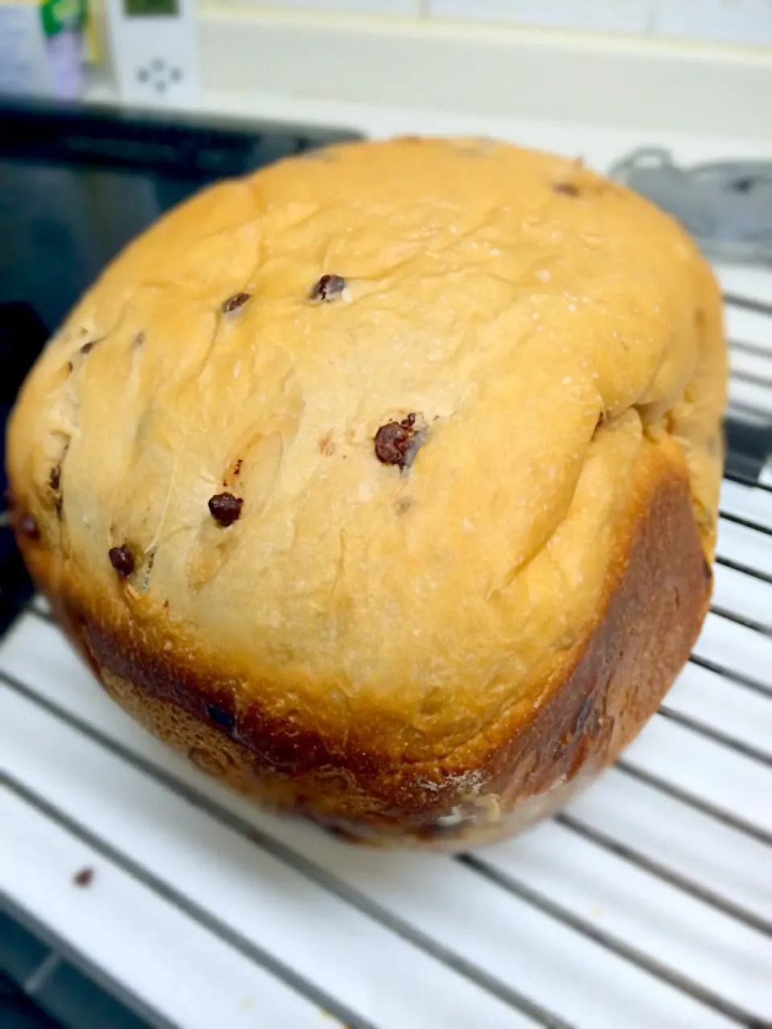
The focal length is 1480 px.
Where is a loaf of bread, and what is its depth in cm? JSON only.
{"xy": [388, 482], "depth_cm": 30.0}
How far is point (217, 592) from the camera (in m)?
0.31
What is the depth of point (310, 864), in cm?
36.2
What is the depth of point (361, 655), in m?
0.30
